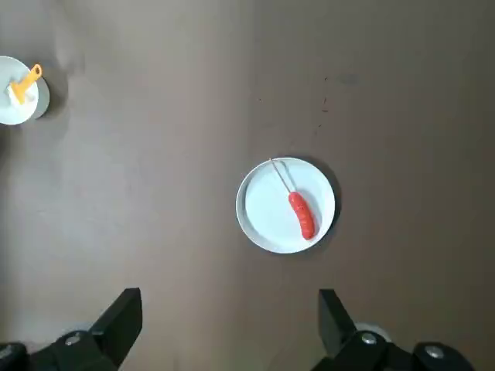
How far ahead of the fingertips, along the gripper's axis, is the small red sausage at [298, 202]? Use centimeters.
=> about 38.9 centimeters
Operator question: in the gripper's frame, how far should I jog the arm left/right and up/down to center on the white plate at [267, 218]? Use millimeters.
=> right 43 millimeters / down 55 millimeters
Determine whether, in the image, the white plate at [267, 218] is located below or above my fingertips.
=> above
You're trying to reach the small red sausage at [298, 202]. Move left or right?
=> right
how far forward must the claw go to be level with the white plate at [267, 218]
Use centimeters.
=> about 41.9 centimeters
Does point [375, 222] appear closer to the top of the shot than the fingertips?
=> yes
